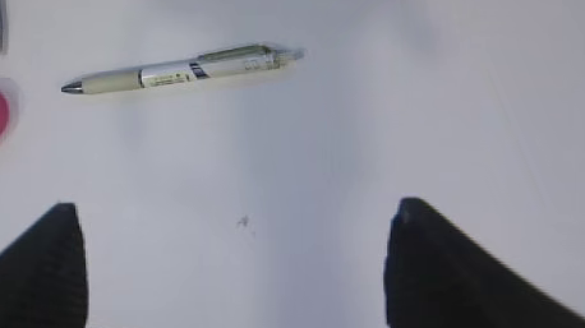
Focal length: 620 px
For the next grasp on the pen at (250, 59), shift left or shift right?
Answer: Right.
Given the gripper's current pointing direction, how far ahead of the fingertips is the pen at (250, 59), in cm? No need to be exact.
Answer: 24 cm.
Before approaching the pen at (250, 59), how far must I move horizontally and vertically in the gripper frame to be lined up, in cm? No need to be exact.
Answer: Right by 2 cm, then down by 6 cm.
